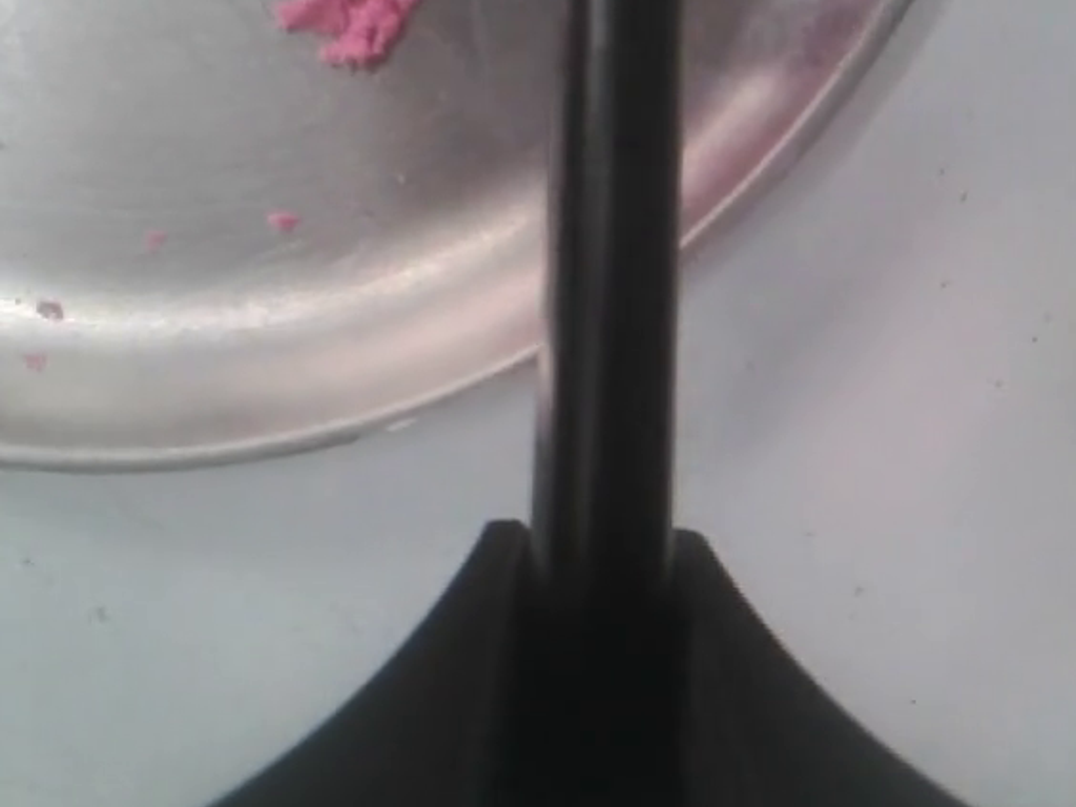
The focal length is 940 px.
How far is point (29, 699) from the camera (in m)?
0.16
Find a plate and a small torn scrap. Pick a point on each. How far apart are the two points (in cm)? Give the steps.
Plate: at (180, 334), depth ≈ 14.6 cm
Small torn scrap: at (357, 16), depth ≈ 14.0 cm
Offset across the image ≈ 5.5 cm
Depth offset = 14.6 - 14.0 = 0.6 cm
Straight-line distance = √(offset across the image² + depth offset²) = √(5.5² + 0.6²) = 5.5 cm
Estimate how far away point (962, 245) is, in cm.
15.6
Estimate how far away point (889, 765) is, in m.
0.07
